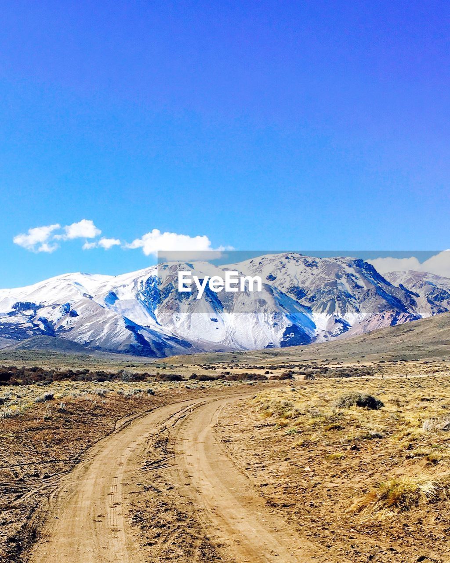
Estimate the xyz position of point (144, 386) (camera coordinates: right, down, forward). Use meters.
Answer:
(-8.41, 10.98, 43.09)

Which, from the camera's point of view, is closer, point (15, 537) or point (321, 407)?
point (15, 537)

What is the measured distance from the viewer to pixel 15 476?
11.4 meters

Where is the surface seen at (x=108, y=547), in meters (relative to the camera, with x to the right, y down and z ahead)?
(-2.08, 4.73, 7.35)

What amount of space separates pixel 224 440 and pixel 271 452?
3.50m

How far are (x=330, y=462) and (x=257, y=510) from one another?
3.45 meters

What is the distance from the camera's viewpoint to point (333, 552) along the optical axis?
698cm

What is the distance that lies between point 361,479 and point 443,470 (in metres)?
1.88

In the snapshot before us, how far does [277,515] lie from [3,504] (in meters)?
6.15

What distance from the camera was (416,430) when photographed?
41.5ft

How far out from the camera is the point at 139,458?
45.2 ft

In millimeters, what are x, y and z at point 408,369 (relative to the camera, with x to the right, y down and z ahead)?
(29966, 14425, 67625)

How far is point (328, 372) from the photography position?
77875 mm

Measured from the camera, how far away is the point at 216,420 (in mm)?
22547

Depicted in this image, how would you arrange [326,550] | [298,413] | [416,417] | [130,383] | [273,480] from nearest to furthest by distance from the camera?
[326,550] < [273,480] < [416,417] < [298,413] < [130,383]

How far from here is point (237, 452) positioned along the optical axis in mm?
14383

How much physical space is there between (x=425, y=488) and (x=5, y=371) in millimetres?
57627

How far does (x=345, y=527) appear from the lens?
313 inches

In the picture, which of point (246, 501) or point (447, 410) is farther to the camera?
point (447, 410)

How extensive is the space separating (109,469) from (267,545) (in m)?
6.75

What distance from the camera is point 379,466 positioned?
10508 millimetres

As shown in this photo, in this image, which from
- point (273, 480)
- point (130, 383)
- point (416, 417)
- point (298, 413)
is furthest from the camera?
point (130, 383)

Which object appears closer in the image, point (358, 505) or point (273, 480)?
point (358, 505)
